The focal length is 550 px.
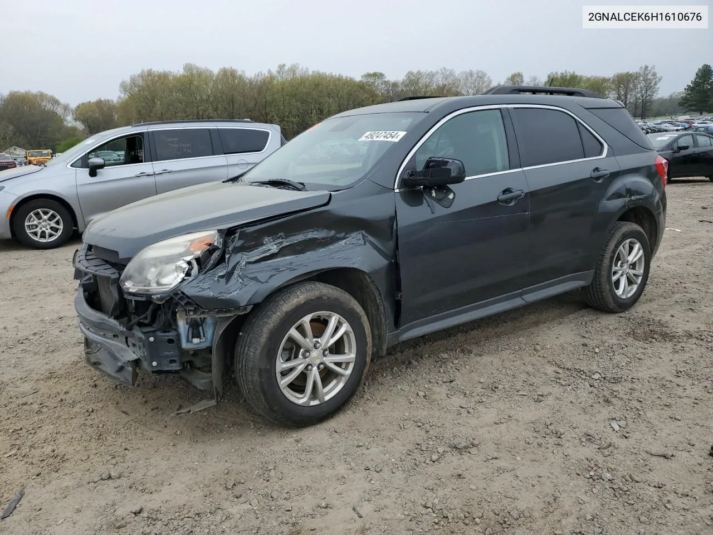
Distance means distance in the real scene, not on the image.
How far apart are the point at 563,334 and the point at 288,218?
2616 millimetres

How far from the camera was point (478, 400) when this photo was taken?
343cm

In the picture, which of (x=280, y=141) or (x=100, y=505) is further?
(x=280, y=141)

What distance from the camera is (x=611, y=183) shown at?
4465 mm

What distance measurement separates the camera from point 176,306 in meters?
2.76

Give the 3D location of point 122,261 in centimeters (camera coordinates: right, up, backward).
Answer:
(-124, 3, -293)

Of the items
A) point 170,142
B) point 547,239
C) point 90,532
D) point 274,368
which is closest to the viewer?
point 90,532

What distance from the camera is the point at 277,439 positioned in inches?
120

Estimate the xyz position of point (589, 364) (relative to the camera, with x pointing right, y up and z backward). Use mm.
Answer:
(1636, -684, -3896)

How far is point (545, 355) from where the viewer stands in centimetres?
407

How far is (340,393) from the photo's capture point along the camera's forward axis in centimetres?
319

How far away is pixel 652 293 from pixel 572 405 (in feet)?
8.81

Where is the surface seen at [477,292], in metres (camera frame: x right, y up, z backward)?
(0.83, -0.17, -3.78)

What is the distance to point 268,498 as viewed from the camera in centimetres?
258

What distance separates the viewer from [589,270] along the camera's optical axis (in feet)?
14.8

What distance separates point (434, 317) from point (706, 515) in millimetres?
1738

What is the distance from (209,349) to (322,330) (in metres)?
0.64

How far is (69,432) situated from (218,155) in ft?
21.7

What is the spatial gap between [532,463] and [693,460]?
79 cm

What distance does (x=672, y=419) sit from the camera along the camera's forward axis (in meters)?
3.15

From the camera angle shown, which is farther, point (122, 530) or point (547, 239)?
point (547, 239)

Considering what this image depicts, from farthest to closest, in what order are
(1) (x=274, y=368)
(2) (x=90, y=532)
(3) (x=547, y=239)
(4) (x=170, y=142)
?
(4) (x=170, y=142)
(3) (x=547, y=239)
(1) (x=274, y=368)
(2) (x=90, y=532)

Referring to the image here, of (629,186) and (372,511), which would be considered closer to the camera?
(372,511)
